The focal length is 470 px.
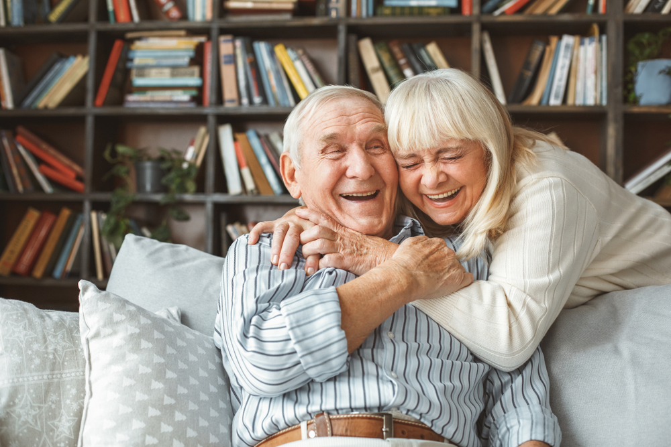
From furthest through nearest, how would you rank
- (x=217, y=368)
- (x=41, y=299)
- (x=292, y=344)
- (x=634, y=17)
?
(x=41, y=299)
(x=634, y=17)
(x=217, y=368)
(x=292, y=344)

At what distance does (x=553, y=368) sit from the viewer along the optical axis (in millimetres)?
1195

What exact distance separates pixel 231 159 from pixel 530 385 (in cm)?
207

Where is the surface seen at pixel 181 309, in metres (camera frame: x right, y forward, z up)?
(-0.43, 1.33, -0.24)

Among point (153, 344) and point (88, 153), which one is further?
point (88, 153)

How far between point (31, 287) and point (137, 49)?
67.1 inches

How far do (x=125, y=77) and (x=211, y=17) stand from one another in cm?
68

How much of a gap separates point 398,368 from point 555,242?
1.55 feet

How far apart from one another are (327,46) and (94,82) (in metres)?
1.39

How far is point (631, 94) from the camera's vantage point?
2.47 meters

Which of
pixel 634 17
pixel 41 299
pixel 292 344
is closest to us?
pixel 292 344

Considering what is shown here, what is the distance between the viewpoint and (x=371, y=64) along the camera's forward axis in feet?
8.73

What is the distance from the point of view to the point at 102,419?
96 centimetres

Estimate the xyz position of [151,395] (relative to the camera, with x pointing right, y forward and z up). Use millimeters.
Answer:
(-382, 988, -357)

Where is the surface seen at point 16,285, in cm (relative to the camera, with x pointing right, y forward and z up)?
(-209, 312, -41)

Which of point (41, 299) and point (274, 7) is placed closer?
point (274, 7)

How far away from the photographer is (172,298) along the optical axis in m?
1.35

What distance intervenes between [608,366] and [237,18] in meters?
2.45

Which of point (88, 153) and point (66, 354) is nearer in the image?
point (66, 354)

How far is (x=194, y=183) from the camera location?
8.93ft

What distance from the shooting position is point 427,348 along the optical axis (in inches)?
44.4

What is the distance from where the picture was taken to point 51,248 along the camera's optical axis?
2830 mm

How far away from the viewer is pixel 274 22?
2615 mm
